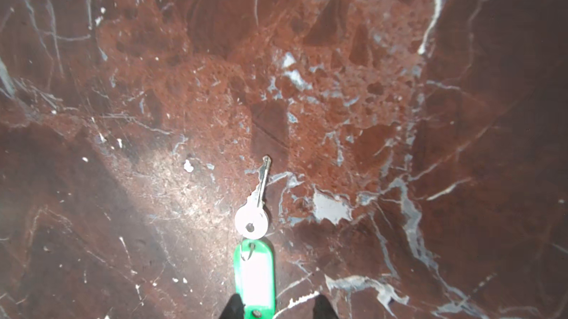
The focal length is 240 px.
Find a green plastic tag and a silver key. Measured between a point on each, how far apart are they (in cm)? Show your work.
Green plastic tag: pixel (254, 258), depth ~ 13.1 cm
Silver key: pixel (251, 220), depth ~ 12.9 cm
Difference in the image plane ~ 2.0 cm
Depth difference = 13.1 - 12.9 = 0.2 cm
Distance = sqrt(difference in the image plane**2 + depth difference**2) = sqrt(2.0**2 + 0.2**2) = 2.0 cm
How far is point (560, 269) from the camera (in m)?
0.111
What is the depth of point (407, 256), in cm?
12.1
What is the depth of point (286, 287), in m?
0.134
